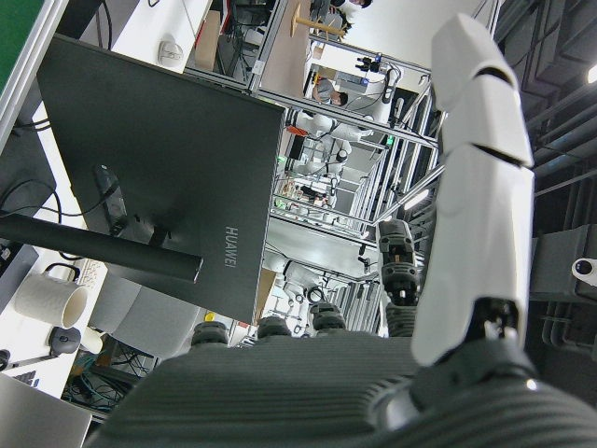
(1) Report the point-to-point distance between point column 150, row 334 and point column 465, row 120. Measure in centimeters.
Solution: Approx. 174.2 cm.
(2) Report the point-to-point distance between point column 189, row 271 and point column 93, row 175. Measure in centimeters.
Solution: Approx. 20.2 cm.
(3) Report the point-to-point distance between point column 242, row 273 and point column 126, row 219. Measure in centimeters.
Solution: Approx. 20.8 cm.
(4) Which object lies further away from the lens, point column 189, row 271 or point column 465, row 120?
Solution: Point column 189, row 271.
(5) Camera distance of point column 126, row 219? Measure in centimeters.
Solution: Approx. 70.8 cm.
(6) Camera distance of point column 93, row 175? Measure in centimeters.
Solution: Approx. 63.8 cm.
